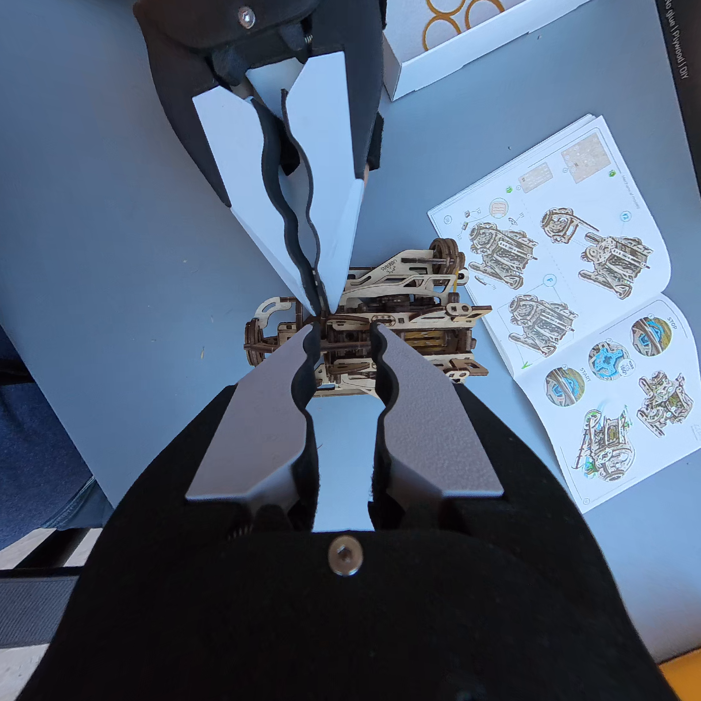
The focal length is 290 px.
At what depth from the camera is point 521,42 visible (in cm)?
21.4

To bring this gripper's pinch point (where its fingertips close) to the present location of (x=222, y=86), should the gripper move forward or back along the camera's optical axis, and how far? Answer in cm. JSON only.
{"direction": "back", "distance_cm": 3.2}

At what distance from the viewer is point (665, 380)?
25.5cm

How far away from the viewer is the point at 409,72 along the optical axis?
0.19m

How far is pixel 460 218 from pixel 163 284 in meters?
0.24

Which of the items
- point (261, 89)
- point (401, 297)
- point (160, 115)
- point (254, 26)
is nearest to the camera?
point (254, 26)

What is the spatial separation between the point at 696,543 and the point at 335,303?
1.385 feet

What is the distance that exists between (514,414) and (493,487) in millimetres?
224

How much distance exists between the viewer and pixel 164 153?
0.699 ft

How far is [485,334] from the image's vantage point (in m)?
0.24

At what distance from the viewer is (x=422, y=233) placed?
231 millimetres

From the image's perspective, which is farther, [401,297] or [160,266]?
[160,266]

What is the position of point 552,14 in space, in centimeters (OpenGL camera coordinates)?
(14.0, 23.4, -20.5)

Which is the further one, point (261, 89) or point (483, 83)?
point (483, 83)

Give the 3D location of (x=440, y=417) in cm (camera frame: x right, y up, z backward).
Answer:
(2.5, -1.9, -8.2)

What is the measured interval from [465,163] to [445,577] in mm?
263

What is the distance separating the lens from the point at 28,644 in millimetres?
358

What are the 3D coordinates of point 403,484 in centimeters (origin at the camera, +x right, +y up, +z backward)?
(1.3, -3.2, -7.0)

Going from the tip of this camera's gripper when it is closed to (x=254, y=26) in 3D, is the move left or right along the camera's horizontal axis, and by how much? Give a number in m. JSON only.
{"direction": "left", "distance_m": 0.033}

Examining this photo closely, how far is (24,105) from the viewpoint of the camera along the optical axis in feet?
0.67

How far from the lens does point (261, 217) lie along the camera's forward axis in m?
0.13

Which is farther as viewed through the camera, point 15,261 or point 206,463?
point 15,261

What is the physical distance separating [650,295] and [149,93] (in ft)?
1.35

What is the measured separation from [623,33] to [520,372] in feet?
0.85

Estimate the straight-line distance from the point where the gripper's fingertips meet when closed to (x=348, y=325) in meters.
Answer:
0.003

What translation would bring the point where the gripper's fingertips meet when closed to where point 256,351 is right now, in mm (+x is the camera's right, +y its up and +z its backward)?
(-49, -14, -6)

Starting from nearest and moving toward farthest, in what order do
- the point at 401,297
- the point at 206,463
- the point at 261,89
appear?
the point at 206,463 → the point at 261,89 → the point at 401,297
